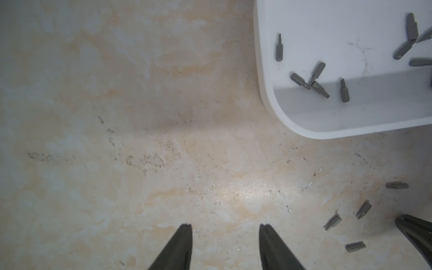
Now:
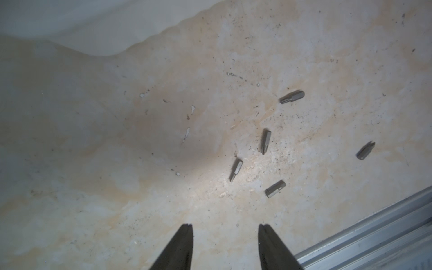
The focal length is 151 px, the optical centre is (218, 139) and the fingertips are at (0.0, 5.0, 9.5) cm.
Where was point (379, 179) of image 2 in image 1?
out of view
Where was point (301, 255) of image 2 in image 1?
out of view
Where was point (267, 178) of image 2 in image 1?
[351, 236]
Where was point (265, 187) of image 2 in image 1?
[347, 242]
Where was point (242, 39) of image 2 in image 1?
[377, 134]
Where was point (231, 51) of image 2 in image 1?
[365, 139]
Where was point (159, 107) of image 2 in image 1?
[298, 161]
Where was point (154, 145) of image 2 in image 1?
[283, 185]
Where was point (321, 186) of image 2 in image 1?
[390, 257]
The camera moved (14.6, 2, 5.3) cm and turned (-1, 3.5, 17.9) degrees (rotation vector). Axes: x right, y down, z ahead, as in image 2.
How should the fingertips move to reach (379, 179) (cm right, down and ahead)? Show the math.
In image 1: out of view, so can't triangulate
Depth ≈ 18.7 cm
Right of the camera ≈ 19.9 cm
Down from the camera ≈ 4.6 cm
From the fingertips = (right, down, depth) - fingertips = (19.9, 4.6, 18.7) - (0.0, 5.0, 9.5) = (19.9, -0.4, 9.2) cm
Would closing now pinch that exact spot? no
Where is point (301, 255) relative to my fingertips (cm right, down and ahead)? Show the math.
In image 1: out of view, so can't triangulate
Depth ≈ 19.3 cm
Right of the camera ≈ 10.5 cm
Down from the camera ≈ 13.8 cm
From the fingertips = (right, down, depth) - fingertips = (10.5, 13.8, 19.3) - (0.0, 5.0, 9.5) = (10.5, 8.8, 9.8) cm
Would closing now pinch that exact spot? no
